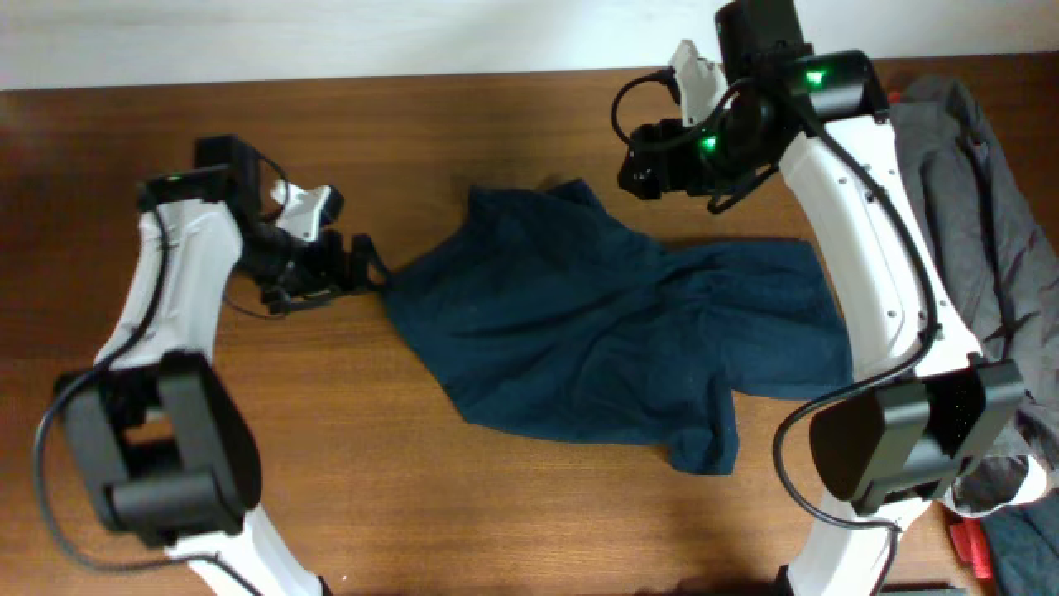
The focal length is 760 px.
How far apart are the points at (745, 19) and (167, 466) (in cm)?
53.4
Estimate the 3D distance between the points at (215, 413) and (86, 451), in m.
0.083
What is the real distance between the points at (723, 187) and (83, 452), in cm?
54.8
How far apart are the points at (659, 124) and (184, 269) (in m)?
0.412
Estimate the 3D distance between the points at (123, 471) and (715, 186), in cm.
52.4
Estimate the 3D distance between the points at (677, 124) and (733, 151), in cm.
7.1
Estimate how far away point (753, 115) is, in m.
0.544
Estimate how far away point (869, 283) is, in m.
0.481
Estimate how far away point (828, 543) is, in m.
0.608
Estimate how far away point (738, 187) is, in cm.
70.6
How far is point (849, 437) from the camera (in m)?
0.494
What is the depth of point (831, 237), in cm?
51.5
